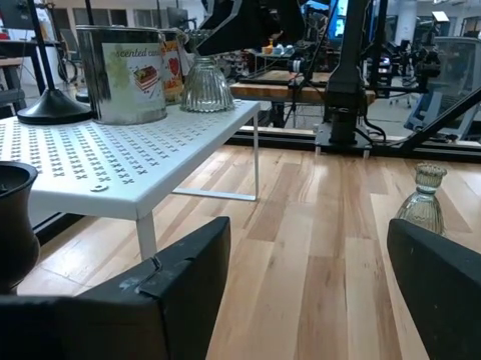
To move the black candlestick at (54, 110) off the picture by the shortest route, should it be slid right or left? left
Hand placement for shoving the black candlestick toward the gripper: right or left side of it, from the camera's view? left
